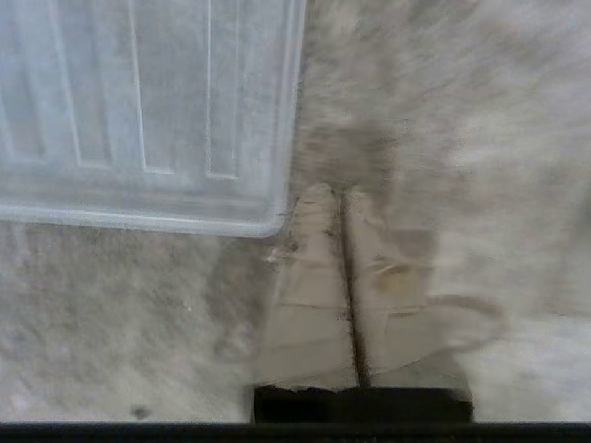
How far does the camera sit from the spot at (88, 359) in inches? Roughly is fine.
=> Around 11 in.
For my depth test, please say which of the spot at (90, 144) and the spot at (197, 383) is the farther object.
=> The spot at (197, 383).
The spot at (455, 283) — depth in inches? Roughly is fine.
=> Around 10 in.
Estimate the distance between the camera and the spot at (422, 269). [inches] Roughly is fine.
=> Around 10 in.
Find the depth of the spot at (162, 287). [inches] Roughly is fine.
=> Around 10 in.
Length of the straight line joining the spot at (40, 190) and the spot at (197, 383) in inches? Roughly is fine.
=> Around 7 in.
